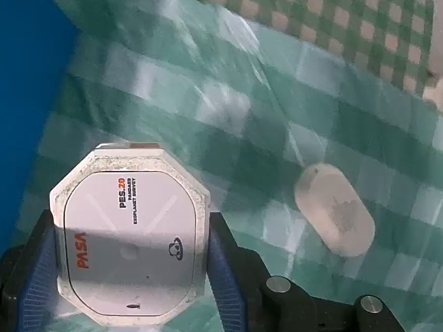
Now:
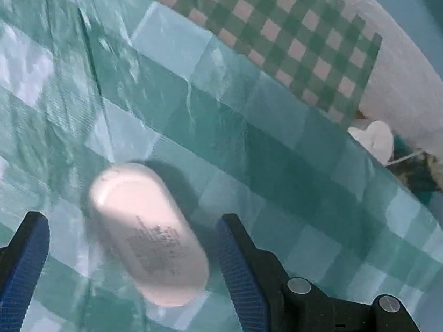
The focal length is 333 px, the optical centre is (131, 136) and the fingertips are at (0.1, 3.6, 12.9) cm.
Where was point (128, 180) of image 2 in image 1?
[324, 174]
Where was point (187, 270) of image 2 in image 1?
[363, 228]
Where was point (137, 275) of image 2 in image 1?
[333, 239]
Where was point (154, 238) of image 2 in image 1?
[343, 210]
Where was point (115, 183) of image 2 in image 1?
[316, 179]
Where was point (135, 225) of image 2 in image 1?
[333, 204]
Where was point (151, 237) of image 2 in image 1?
[342, 210]
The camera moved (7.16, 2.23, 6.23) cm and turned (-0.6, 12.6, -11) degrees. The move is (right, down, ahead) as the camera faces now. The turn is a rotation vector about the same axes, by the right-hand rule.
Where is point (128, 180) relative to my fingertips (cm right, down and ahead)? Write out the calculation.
Same point in image 1: (324, 174)
Lens distortion: too large to triangulate
Estimated depth: about 13.6 cm
Right of the camera = (x - centre x) * depth / focal length = (128 - 131) * 13.6 / 333 = -0.1 cm
Down from the camera = (y - centre y) * depth / focal length = (180 - 136) * 13.6 / 333 = 1.8 cm
From the fingertips = (right, down, depth) - fingertips = (-0.1, 1.8, 13.6) - (0.1, 3.6, 12.9) = (-0.2, -1.8, 0.7) cm
Is that point where the fingertips would close? maybe
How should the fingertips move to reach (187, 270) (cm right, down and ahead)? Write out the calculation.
Same point in image 1: (363, 228)
Lens distortion: too large to triangulate
Estimated depth: about 13.6 cm
Right of the camera: about 2.5 cm
Down from the camera: about 5.9 cm
From the fingertips = (right, down, depth) - fingertips = (2.5, 5.9, 13.6) - (0.1, 3.6, 12.9) = (2.4, 2.3, 0.7) cm
Is that point where the fingertips would close? no
